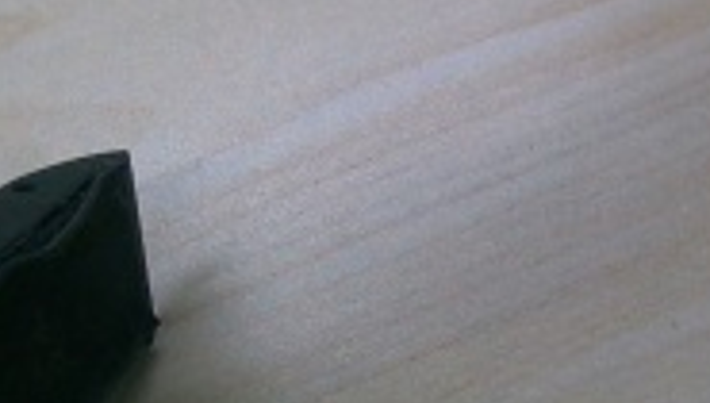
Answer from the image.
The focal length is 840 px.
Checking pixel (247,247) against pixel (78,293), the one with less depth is pixel (78,293).
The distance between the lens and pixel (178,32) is 12.0 cm.
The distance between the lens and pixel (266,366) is 10.1 cm.
